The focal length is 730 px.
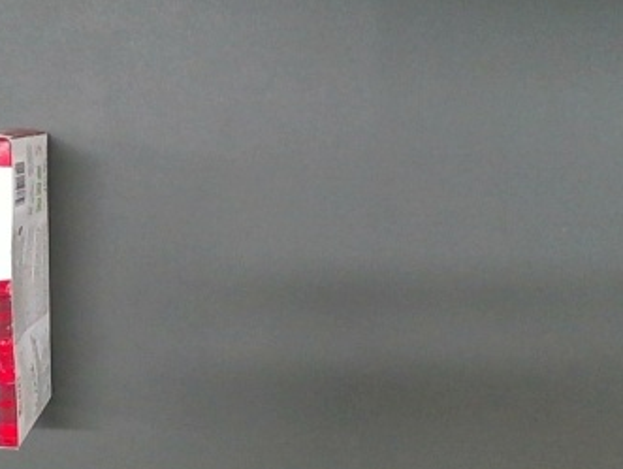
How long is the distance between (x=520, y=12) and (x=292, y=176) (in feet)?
0.65

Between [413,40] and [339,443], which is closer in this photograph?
[413,40]

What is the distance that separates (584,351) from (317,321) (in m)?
0.21

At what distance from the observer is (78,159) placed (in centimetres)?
51.7

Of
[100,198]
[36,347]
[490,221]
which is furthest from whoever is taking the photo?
[490,221]

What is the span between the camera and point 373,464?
58.1cm

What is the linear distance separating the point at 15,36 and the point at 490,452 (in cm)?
47.9

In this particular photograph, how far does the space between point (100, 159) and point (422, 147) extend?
0.23 metres

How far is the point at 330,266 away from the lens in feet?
1.82

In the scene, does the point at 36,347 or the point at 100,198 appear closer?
the point at 36,347

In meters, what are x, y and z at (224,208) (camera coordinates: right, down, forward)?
(-0.065, -0.019, 0.538)

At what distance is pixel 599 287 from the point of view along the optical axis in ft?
1.92

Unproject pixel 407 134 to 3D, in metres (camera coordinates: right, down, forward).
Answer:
(0.068, -0.072, 0.547)

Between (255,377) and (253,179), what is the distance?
152 millimetres

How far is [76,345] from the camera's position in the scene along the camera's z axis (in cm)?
53.8

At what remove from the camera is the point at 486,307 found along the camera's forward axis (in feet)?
1.88

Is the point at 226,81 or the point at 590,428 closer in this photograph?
the point at 226,81

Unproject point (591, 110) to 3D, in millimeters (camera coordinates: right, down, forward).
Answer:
(202, -90, 564)

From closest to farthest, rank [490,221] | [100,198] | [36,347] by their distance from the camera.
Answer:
[36,347] → [100,198] → [490,221]

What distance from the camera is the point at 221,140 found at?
0.53 metres

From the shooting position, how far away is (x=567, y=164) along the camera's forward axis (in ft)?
1.86

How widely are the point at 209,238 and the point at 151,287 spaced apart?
0.06 meters

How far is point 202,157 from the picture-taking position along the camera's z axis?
53.1 centimetres
